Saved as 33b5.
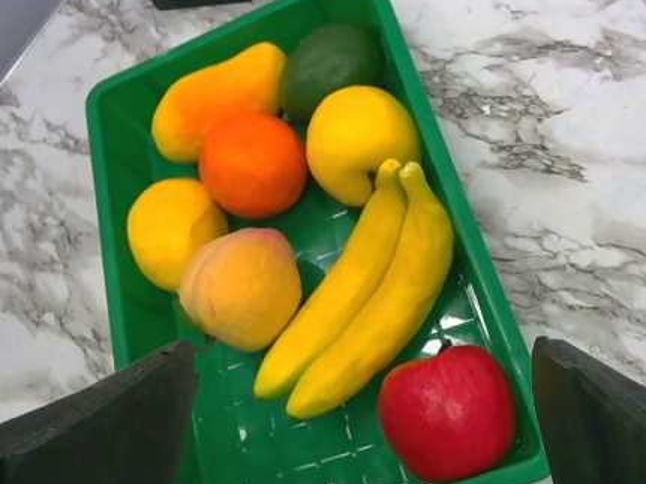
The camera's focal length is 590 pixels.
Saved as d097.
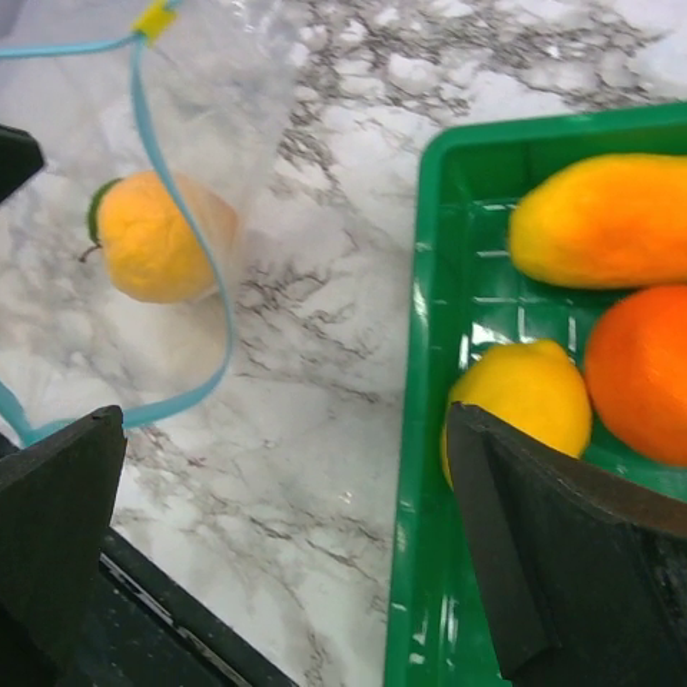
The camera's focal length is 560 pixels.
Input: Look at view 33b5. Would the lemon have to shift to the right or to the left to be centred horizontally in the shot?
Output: right
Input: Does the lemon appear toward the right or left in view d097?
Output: right
